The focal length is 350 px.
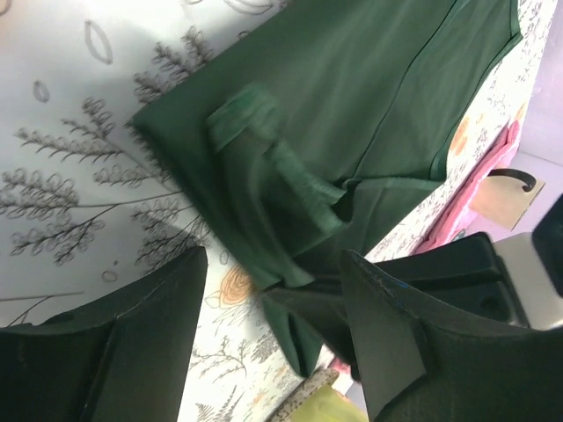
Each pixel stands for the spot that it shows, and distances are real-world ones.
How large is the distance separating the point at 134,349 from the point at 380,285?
2.64 inches

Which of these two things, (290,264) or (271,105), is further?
(290,264)

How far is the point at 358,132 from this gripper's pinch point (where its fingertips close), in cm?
8.9

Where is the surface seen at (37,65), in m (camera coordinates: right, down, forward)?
(-0.053, -0.033, 0.076)

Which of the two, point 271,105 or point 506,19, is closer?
point 271,105

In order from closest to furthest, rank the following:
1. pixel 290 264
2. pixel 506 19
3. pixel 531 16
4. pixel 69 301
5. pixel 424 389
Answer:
1. pixel 424 389
2. pixel 69 301
3. pixel 290 264
4. pixel 506 19
5. pixel 531 16

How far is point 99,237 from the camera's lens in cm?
11.1

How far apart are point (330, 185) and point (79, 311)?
0.456 feet

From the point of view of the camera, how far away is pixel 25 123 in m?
0.08

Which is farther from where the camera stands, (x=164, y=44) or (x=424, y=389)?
(x=164, y=44)

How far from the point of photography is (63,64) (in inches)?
3.13

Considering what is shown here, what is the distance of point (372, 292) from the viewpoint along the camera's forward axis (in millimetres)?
102

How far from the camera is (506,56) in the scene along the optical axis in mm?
334

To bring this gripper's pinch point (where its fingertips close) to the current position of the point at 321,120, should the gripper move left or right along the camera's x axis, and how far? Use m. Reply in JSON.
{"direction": "right", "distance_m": 0.023}

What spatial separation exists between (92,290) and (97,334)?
0.212 feet

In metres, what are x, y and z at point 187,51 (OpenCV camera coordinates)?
(-0.025, -0.047, 0.100)

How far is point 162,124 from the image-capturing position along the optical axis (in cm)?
10.3

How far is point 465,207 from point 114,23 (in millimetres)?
524

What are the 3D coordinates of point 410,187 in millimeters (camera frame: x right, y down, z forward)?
(112, -22, 284)

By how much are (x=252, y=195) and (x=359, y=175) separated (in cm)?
10.3

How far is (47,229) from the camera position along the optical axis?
0.10 m

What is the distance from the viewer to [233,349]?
0.757ft

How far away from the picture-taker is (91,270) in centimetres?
11.5

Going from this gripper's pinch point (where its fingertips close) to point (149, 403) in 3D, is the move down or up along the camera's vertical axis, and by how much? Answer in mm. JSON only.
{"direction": "down", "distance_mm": 31}

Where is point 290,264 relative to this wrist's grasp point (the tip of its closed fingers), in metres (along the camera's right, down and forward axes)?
(0.010, 0.007, 0.025)

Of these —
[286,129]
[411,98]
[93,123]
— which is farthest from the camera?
[411,98]

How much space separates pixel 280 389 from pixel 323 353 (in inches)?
3.46
